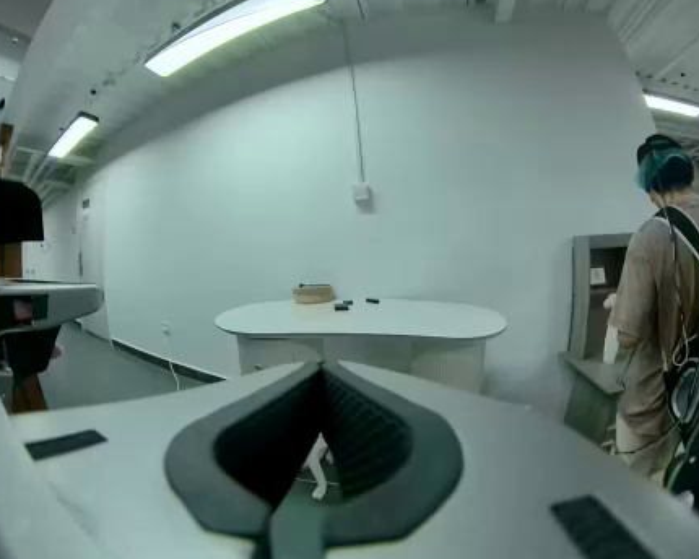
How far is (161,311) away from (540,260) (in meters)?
2.801

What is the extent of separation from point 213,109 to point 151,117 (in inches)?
38.79

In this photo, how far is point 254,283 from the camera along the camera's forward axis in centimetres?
156.9

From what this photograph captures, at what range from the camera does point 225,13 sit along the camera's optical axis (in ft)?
2.299

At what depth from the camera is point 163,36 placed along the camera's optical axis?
91.7cm

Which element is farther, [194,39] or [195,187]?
[195,187]

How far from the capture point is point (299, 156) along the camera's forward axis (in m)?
1.388

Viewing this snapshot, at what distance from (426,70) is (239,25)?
112.9 cm

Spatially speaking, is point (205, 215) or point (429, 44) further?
point (205, 215)

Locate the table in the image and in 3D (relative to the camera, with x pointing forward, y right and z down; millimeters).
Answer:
[360, 320], at (1005, 43, 168)

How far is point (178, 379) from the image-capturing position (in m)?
1.812

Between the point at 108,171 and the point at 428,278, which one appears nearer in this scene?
the point at 428,278

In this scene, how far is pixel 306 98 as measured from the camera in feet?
4.344

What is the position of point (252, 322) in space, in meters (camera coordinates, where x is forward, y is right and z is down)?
(0.988, -0.400, 0.190)

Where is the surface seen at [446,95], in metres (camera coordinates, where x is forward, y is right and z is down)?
(1.141, 0.597, -1.034)

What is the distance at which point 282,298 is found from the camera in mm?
1531

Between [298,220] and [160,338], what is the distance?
1780 mm

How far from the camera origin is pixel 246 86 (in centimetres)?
141.0
